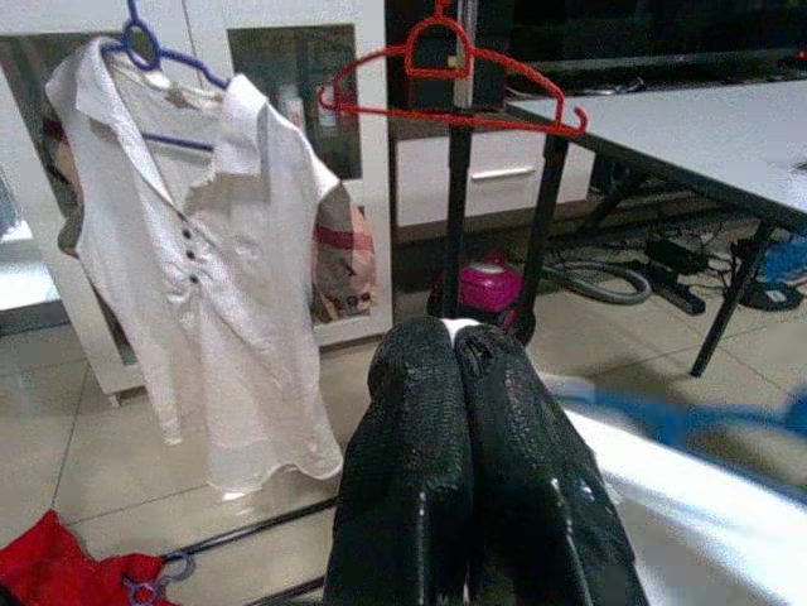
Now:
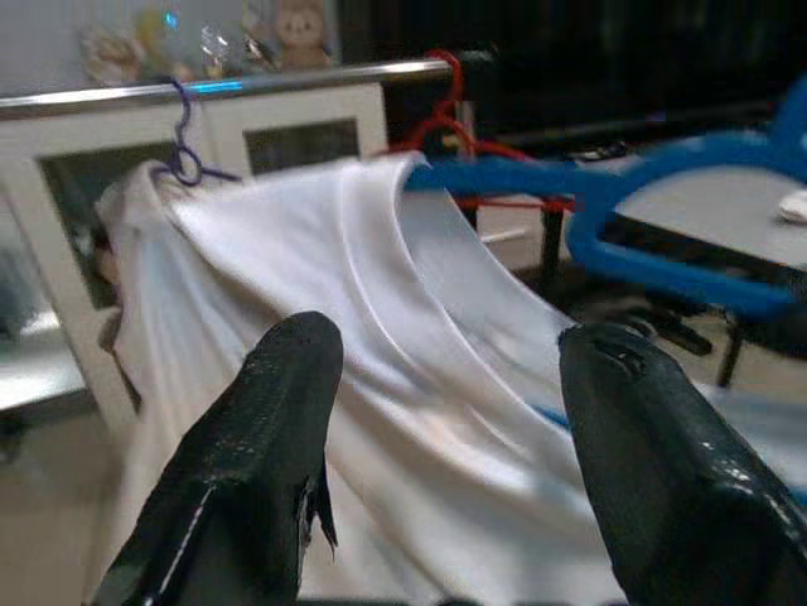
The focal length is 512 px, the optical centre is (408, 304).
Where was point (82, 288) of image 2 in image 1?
[49, 190]
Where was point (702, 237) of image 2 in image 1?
[716, 178]
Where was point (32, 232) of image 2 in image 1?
out of view
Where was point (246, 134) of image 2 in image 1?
[229, 31]
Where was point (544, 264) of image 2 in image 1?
[537, 206]
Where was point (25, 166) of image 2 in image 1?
out of view
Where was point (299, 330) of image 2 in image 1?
on the gripper
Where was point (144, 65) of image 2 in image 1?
out of view
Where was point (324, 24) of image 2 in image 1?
out of view
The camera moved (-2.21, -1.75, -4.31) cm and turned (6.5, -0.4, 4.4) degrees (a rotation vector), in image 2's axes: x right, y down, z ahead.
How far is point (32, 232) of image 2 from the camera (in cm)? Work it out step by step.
In image 1: out of view, so can't triangulate
Depth ≈ 87.0 cm
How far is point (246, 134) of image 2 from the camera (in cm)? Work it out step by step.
In image 1: (229, 31)
Lens distortion: small
Without the rotation = (229, 31) rotated by (-6.5, 0.4, -4.4) degrees = (225, 115)
Shift in x = 225 − 246 = -21 px
Pixels from centre = 225 − 408 = -183 px
Depth = (focal length × move right − pixels from centre × move ahead) / shift = (512 × (-2.21) − (-183) × (-4.31)) / (-21) = (-1131.52 − 788.73) / (-21) = -1920.25 / (-21) = 91.4 cm
